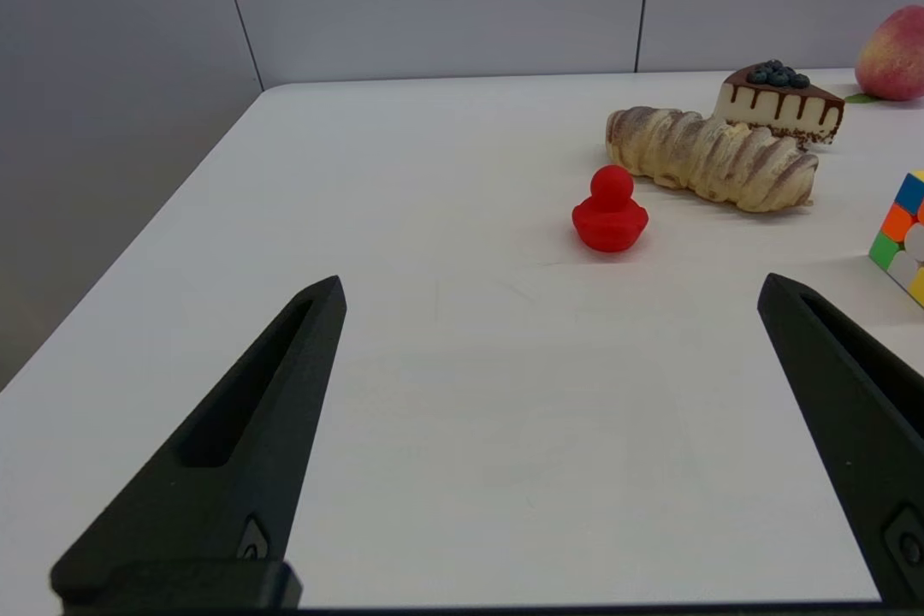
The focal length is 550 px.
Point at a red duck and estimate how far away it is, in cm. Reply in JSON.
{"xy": [609, 215], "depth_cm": 33.1}
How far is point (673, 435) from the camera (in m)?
0.235
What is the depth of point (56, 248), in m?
0.698
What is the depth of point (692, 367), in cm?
26.6
